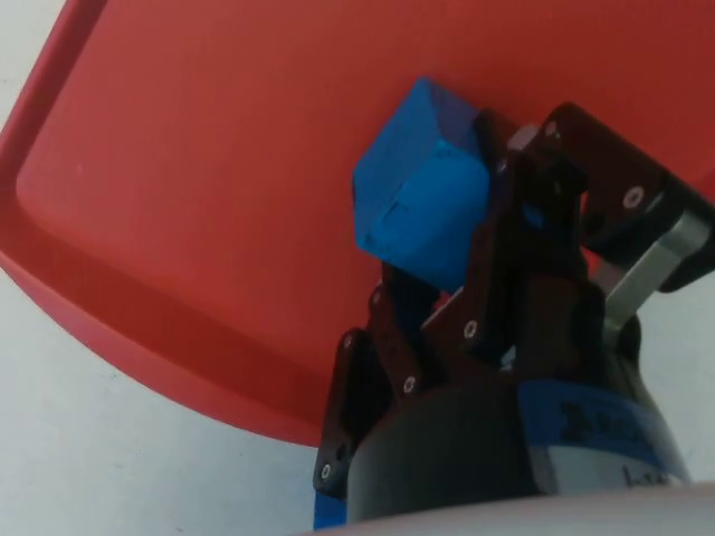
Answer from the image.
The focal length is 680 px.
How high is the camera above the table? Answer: The camera is at 0.264 m.
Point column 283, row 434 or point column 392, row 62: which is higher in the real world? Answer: It's point column 283, row 434.
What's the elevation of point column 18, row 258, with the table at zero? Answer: It's 0.018 m up.
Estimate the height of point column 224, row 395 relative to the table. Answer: It's 0.030 m up.
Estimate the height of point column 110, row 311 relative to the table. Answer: Its height is 0.021 m.
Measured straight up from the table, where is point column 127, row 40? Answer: Its height is 0.000 m.
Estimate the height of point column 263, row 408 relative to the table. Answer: It's 0.030 m up.
